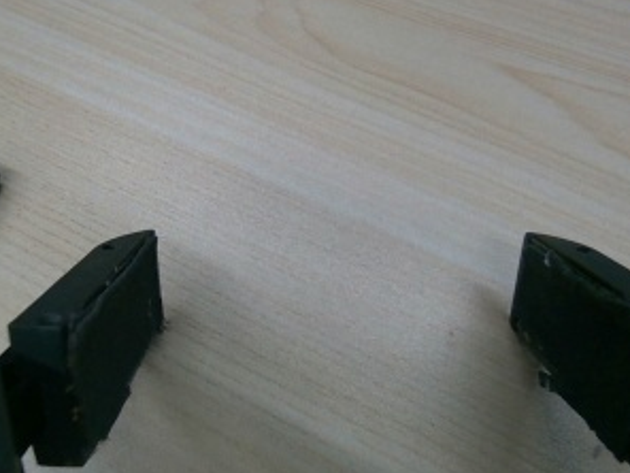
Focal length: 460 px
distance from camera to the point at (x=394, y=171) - 12.5 cm.
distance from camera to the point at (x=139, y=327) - 7.8 cm.
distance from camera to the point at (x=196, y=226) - 11.5 cm.
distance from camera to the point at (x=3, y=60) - 14.0 cm.
